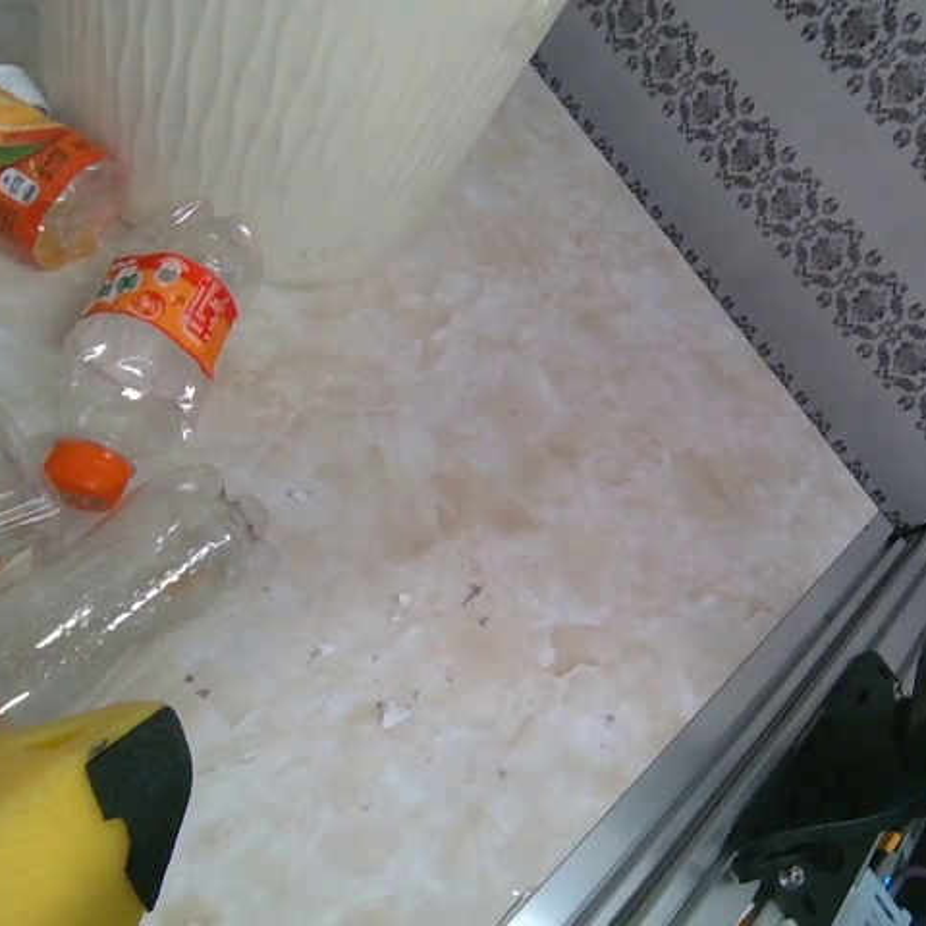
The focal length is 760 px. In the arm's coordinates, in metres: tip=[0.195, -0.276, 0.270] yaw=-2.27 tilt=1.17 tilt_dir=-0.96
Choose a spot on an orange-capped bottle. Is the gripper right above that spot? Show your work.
Orange-capped bottle: at (143, 328)
Spot straight below the gripper: below the image
Gap right in the image: about -0.085 m
Gap up in the image: about 0.207 m
Image right, in the arm's axes = (cos(yaw), sin(yaw)) = (cos(-2.27), sin(-2.27)) = (-0.644, -0.765)
Image up, in the arm's axes = (-sin(yaw), cos(yaw)) = (0.765, -0.644)
Move = gap right * image right + gap up * image up = -0.085 * (-0.644, -0.765) + 0.207 * (0.765, -0.644) = (0.213, -0.068) m
Target = tip + move = (0.195, -0.276) + (0.213, -0.068) = (0.408, -0.344) m
Distance to move = sqrt(0.213^2 + (-0.068)^2) = 0.224 m
Lined up (within 0.02 m)? 0.224 >= 0.02, so no
